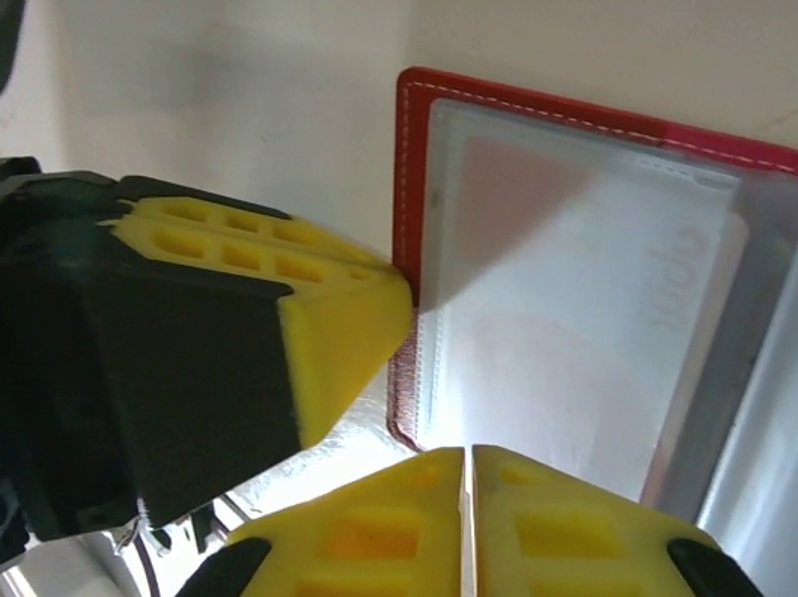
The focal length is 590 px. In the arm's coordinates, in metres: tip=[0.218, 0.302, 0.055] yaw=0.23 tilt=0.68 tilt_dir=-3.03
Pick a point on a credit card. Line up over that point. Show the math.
Credit card: pixel (562, 301)
Spot straight below the gripper: (568, 389)
Error right in the image ≈ -0.003 m
Error up in the image ≈ 0.019 m
Image right, in the arm's axes = (cos(yaw), sin(yaw)) = (cos(0.23), sin(0.23)) = (0.974, 0.228)
Image up, in the arm's axes = (-sin(yaw), cos(yaw)) = (-0.228, 0.974)
Move = error right * image right + error up * image up = -0.003 * (0.974, 0.228) + 0.019 * (-0.228, 0.974) = (-0.007, 0.018) m
New position = tip + move = (0.218, 0.302) + (-0.007, 0.018) = (0.211, 0.320) m
Length of the move = sqrt((-0.007)^2 + 0.018^2) = 0.019 m
Lined up already (within 0.02 m)? 0.019 < 0.02, so yes
